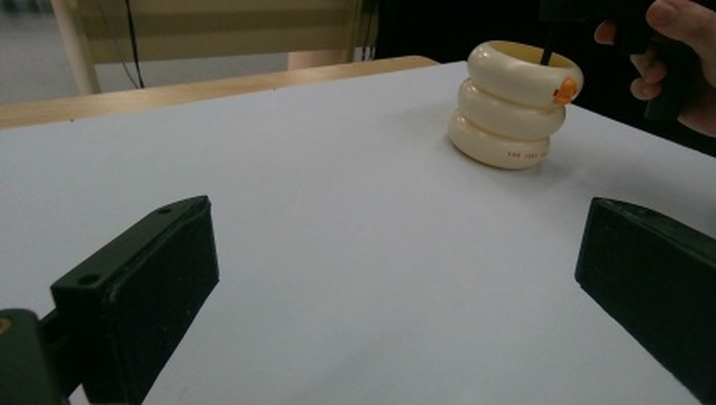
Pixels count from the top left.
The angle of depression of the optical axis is 37 degrees.
